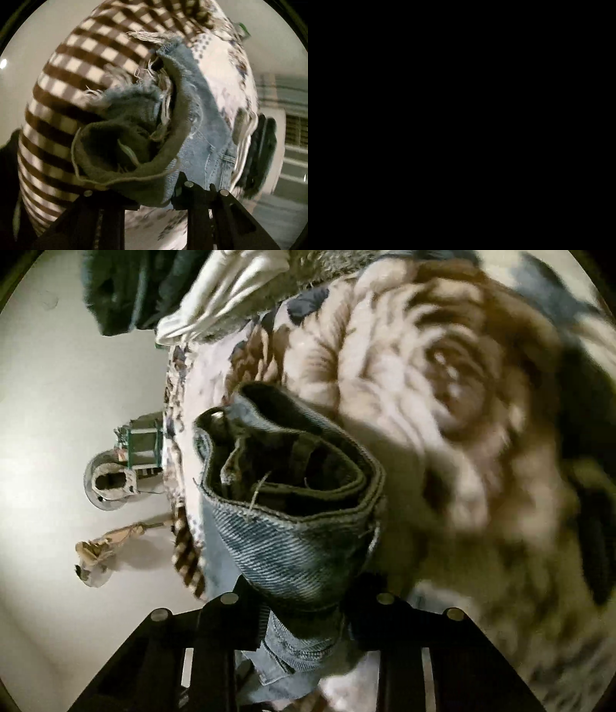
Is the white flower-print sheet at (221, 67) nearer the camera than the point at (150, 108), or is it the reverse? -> point at (150, 108)
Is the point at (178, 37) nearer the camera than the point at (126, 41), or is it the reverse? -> point at (126, 41)
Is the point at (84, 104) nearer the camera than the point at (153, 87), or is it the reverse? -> point at (84, 104)
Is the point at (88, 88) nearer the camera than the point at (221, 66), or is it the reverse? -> point at (88, 88)
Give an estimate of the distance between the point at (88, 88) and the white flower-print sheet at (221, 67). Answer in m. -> 0.315
